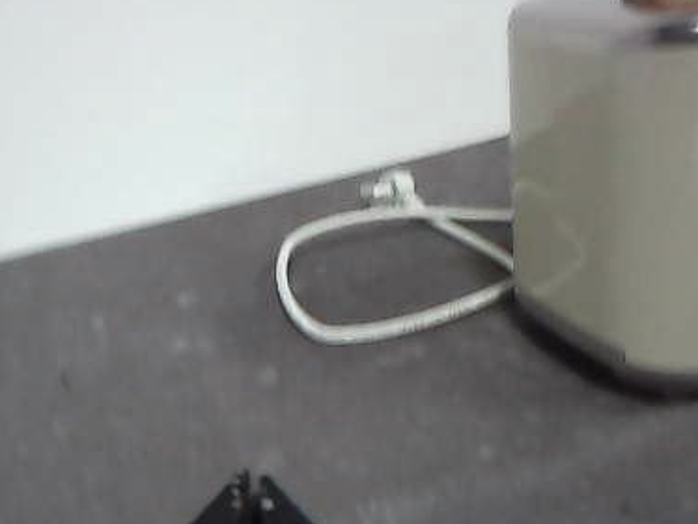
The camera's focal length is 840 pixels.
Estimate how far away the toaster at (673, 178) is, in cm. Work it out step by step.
Real size ≈ 16.7 cm
Opposite edges: (671, 13), (677, 389)
Size in pixels = √((677 - 671)² + (389 - 13)²) = 376 px
Distance = focal length · real size / size in pixels = 840 · 16.7 / 376 = 37.3 cm
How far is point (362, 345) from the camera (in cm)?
51.2
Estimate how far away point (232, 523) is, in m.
0.112
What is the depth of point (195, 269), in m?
0.668
